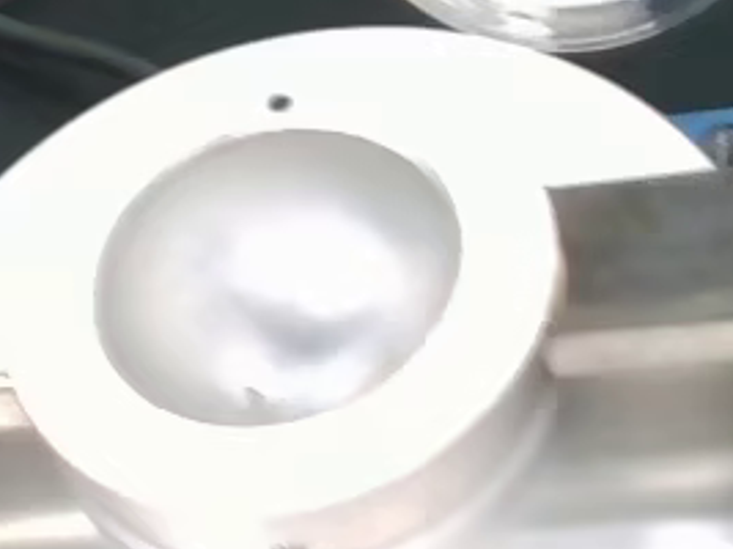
Q: Tell me the distance from the viewpoint to the spot at pixel column 352, row 135.
a: 0.24 metres
b: 0.48 metres
c: 0.12 metres
A: a: 0.24 metres
Q: How far back from the lens is the spot at pixel column 218, row 525?
a: 0.40 metres
b: 0.12 metres
c: 0.22 metres
d: 0.74 metres
A: c: 0.22 metres
Q: Checking: how far is the metal block at column 297, row 355 from my camera right now?
a: 0.35 metres
b: 0.25 metres
A: b: 0.25 metres
Q: What's the spatial distance between the spot at pixel column 550, row 440 and the metal block at column 297, row 355? Round it.
A: 0.04 metres
Q: Which is nearer in depth, the spot at pixel column 23, row 42 or the spot at pixel column 550, row 440?
a: the spot at pixel column 23, row 42
b: the spot at pixel column 550, row 440
A: b: the spot at pixel column 550, row 440
Q: whether the spot at pixel column 586, row 141 is farther from the viewer than the spot at pixel column 539, row 306
a: Yes
b: No
A: a: Yes
Q: Camera distance of the spot at pixel column 199, row 237?
a: 0.12 metres
b: 0.06 metres
c: 0.25 metres
A: c: 0.25 metres
